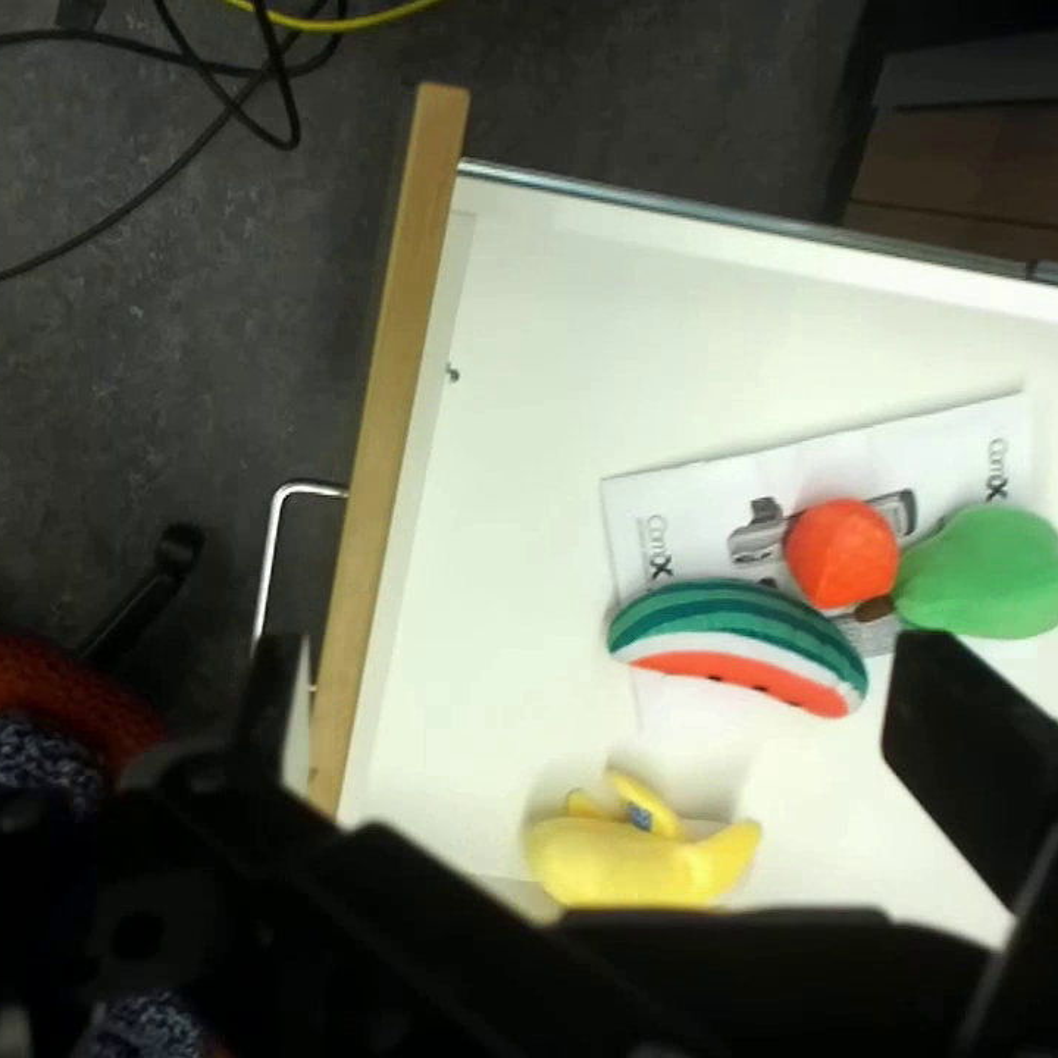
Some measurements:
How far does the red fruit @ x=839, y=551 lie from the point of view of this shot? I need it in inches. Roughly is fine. 20
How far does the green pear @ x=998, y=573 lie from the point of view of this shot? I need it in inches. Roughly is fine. 20
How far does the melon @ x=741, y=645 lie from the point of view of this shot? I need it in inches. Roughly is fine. 20
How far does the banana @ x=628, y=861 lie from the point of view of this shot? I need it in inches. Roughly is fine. 23
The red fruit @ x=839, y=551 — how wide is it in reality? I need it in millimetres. 51
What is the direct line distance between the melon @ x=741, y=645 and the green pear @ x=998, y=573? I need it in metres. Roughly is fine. 0.12
